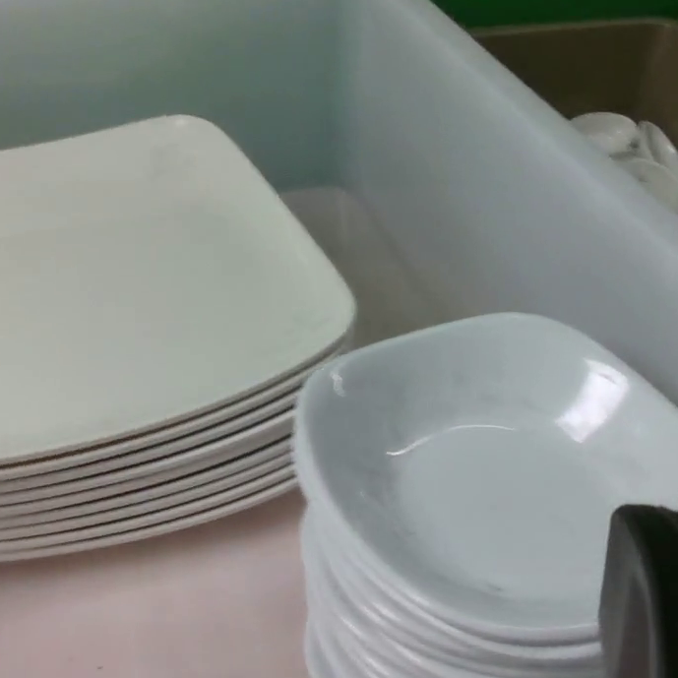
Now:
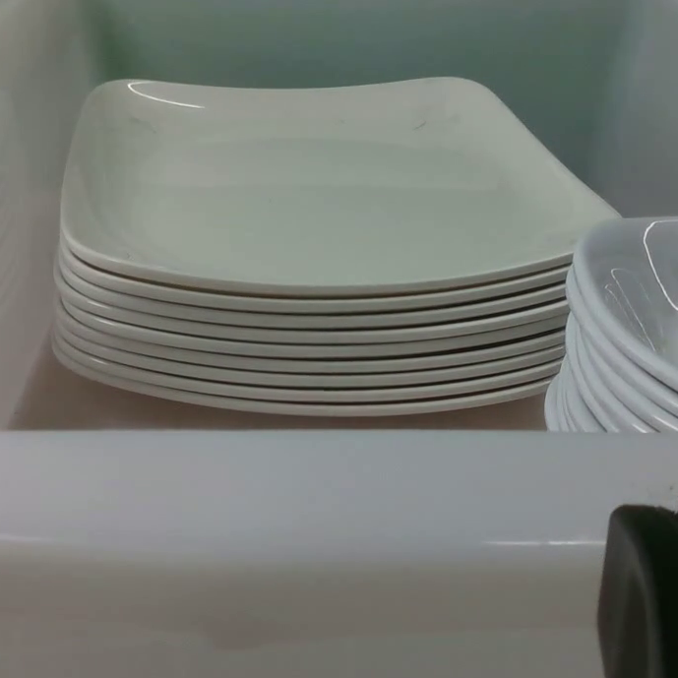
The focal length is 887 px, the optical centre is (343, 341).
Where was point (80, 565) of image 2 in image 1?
out of view
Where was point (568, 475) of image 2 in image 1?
out of view
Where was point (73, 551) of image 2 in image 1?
out of view
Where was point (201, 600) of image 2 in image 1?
out of view
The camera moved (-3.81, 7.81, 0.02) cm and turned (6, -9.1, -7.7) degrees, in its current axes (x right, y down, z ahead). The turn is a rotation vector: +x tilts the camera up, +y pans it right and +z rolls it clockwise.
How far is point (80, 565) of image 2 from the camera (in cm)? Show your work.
Same point in image 1: out of view, so can't triangulate
Estimated depth ≈ 14.2 cm
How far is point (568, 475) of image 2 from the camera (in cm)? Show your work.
Same point in image 1: out of view, so can't triangulate
Estimated depth ≈ 15.0 cm
